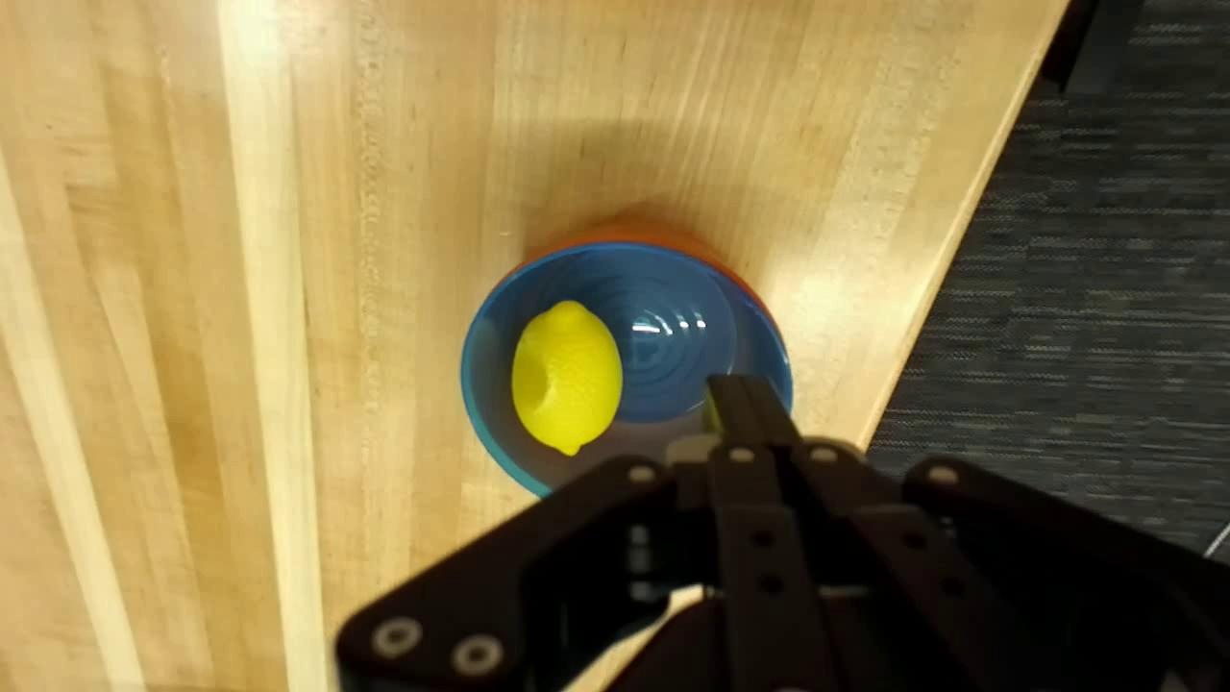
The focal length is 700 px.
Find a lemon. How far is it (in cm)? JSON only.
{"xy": [567, 378], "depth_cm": 25.9}
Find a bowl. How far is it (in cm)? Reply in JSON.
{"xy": [663, 328], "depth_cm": 28.9}
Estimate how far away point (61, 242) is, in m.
0.324
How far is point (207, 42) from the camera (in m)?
0.270
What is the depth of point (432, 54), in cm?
26.0
